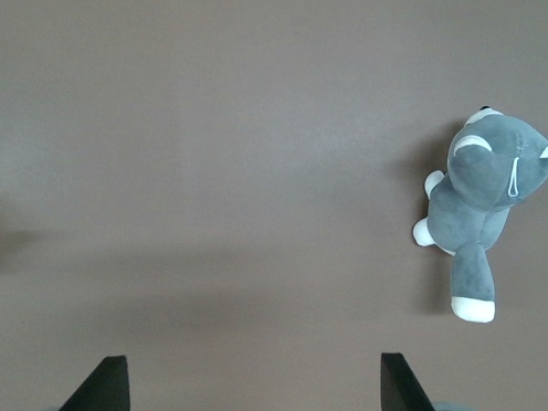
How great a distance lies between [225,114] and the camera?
0.624 m

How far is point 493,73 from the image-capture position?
2.058ft

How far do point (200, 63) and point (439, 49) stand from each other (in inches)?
13.84

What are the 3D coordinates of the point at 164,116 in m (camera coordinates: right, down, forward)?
(-0.159, -0.129, 0.622)

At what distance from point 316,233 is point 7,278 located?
459 mm

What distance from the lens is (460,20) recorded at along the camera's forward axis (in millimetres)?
622

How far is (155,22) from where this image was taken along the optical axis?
0.615 metres

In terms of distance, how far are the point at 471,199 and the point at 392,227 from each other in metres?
0.137

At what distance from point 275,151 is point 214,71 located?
0.146 m

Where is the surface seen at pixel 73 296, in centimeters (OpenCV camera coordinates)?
(-29.5, 13.4, 63.3)

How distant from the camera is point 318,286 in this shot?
64.0 cm

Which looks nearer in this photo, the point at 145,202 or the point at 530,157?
the point at 530,157

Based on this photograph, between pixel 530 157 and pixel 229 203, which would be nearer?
pixel 530 157

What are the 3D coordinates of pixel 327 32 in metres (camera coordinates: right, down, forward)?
(0.078, -0.252, 0.620)

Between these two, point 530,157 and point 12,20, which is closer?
point 530,157

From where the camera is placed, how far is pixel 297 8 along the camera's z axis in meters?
0.618

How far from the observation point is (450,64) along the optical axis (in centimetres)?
62.6

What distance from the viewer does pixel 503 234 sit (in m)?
0.640

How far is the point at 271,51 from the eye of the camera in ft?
2.036

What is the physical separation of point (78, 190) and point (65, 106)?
0.122m

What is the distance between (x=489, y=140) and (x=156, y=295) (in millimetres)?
495
